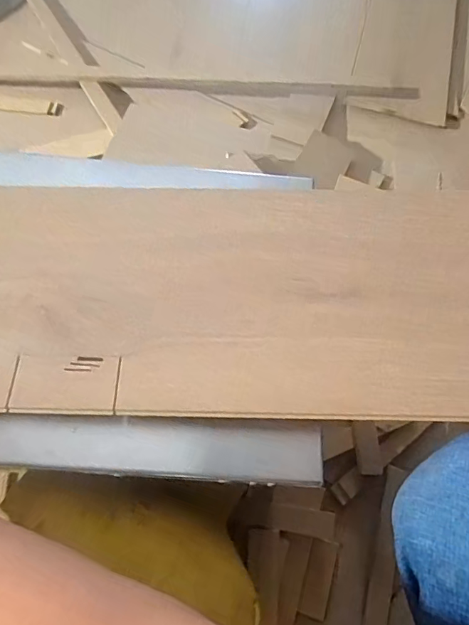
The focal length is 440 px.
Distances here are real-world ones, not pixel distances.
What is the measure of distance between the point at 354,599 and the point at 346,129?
2.473 feet

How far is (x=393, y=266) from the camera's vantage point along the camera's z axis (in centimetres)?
36.1

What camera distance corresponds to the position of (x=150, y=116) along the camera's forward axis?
81.4cm

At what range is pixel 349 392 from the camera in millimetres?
321

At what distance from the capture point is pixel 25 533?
10.60 inches

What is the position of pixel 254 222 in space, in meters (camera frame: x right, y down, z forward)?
(0.017, -0.079, 0.380)

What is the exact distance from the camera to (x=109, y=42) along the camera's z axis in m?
1.01

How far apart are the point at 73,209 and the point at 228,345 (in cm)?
18.9

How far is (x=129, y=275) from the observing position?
1.191 feet

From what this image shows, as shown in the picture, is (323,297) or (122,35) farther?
(122,35)

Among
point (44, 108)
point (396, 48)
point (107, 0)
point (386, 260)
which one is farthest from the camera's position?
point (396, 48)

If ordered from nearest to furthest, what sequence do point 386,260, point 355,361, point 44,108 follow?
1. point 355,361
2. point 386,260
3. point 44,108

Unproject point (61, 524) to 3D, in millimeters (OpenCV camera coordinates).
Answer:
(-132, 162, 346)

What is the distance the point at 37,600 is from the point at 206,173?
0.37 meters

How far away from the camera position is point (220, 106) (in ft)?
2.75

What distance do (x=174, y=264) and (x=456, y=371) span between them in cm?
23.4

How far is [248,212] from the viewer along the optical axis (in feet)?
1.25

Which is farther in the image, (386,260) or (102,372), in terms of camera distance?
(386,260)

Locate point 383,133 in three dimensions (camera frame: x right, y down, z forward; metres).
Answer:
(0.293, -0.352, 0.841)

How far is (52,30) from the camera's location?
91.5cm

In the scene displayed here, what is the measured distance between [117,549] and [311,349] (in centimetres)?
20.9

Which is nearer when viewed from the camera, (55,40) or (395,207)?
(395,207)

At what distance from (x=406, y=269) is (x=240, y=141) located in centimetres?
53.8
